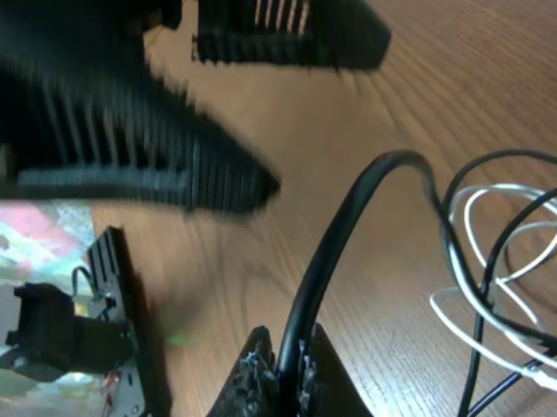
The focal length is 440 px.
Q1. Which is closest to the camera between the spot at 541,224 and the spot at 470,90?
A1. spot at 541,224

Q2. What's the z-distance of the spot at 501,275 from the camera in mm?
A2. 322

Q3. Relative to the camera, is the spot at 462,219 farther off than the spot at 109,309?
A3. no

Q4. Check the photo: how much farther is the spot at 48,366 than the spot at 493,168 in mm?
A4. 97

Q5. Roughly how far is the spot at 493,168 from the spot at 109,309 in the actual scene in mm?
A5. 479

